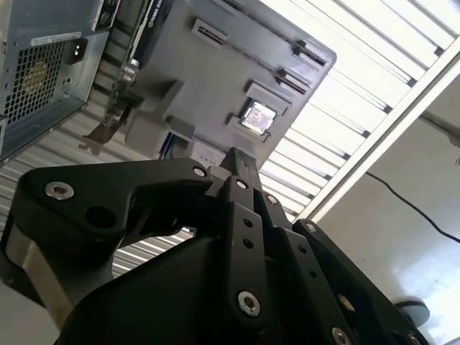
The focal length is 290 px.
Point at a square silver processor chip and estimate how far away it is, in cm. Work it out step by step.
Location: (257, 118)
Opposite edges: (246, 110), (270, 125)
Size in the image = sqrt((270 - 246)^2 + (125 - 110)^2) = 28 px
Physical size ≈ 3.5 cm
Distance = focal length * physical size / size in the image = 290 * 3.5 / 28 = 36.2 cm
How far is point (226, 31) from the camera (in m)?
0.305
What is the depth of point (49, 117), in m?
0.286
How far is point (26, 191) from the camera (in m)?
0.065
